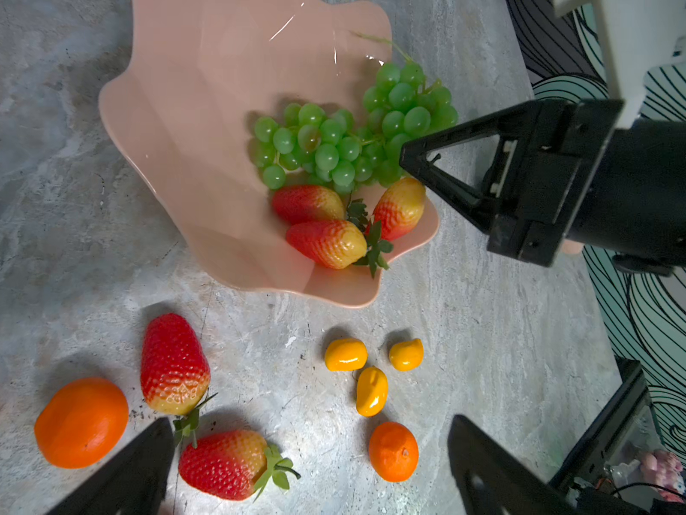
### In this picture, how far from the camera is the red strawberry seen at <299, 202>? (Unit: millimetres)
Around 230 millimetres

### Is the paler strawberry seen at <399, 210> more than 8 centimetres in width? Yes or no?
No

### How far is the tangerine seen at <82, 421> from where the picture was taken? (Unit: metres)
Around 0.156 metres

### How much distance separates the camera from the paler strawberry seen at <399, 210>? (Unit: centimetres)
Around 21.1 centimetres

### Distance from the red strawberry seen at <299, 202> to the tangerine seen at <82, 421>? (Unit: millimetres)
Around 185 millimetres

